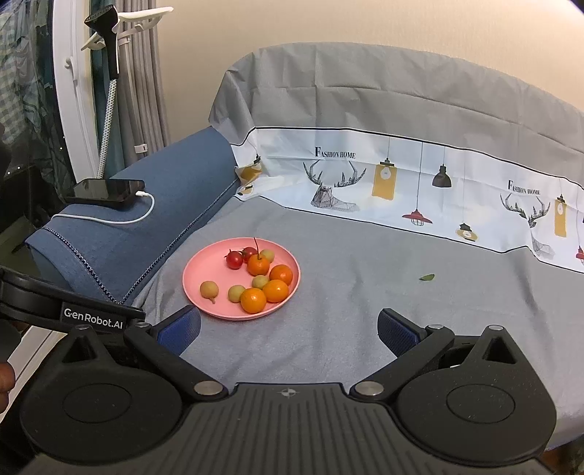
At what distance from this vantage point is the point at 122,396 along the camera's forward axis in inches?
1.85

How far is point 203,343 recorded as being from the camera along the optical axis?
0.358 meters

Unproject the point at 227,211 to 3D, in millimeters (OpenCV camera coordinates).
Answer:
(-150, -83, 650)

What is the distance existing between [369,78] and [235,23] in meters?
0.542

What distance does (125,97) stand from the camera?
694 mm

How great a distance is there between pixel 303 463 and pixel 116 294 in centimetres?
40.7

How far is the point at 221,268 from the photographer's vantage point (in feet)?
1.581

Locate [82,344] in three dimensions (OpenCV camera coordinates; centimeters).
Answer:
(-7.1, 3.4, 6.9)

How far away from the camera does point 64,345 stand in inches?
2.47

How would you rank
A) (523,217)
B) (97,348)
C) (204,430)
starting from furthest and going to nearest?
(523,217), (97,348), (204,430)

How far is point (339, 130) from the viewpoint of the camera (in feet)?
2.310

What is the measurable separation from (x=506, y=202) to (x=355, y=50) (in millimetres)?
611

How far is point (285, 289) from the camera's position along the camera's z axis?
411mm

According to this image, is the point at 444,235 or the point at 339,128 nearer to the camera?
the point at 444,235

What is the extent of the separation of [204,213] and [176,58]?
2.561 feet

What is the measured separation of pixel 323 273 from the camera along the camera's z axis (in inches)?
19.25

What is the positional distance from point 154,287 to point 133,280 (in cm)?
3.8

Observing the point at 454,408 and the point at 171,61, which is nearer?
the point at 454,408

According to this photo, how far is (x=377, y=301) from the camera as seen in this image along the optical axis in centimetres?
42.4

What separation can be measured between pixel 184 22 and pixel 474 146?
3.704ft

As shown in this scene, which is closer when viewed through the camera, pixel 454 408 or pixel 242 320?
pixel 454 408

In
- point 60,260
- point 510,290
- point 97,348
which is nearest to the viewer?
point 97,348

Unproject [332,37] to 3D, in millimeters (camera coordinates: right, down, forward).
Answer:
(136, -663, 680)
